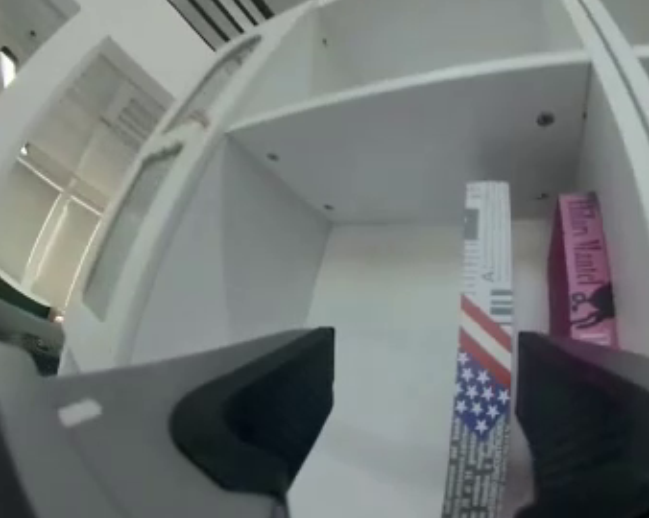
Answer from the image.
The camera is separated from the pink book seen at (584, 271) by 14.5 cm.
The flag cover seen at (482, 361) and point (361, 378) are 25.5 cm apart.
Point (459, 238) and the pink book seen at (584, 271) sit about 23.0 cm from each other.
